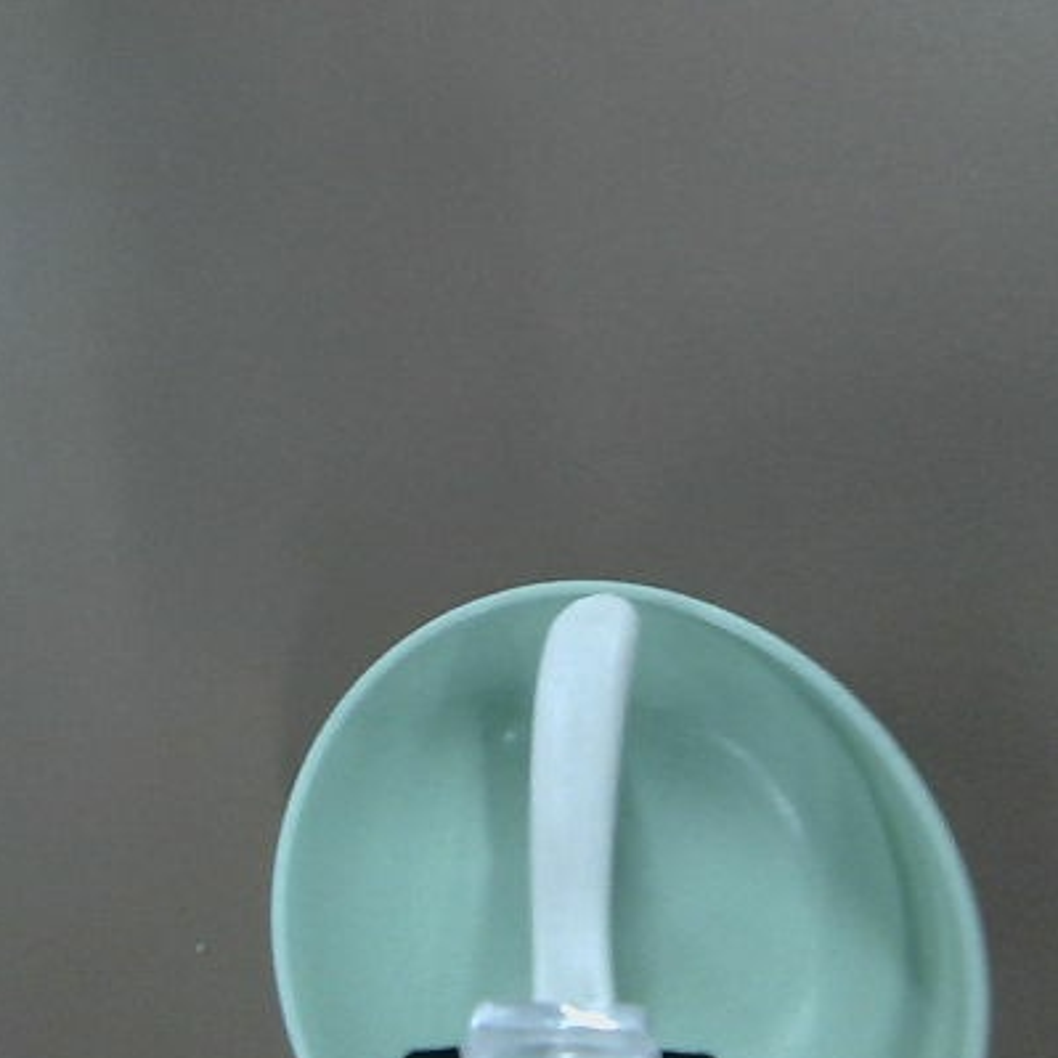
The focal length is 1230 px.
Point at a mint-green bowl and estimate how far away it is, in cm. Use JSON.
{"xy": [796, 905], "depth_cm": 26.1}
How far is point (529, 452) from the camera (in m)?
0.302
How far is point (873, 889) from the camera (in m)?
0.248
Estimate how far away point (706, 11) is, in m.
0.298
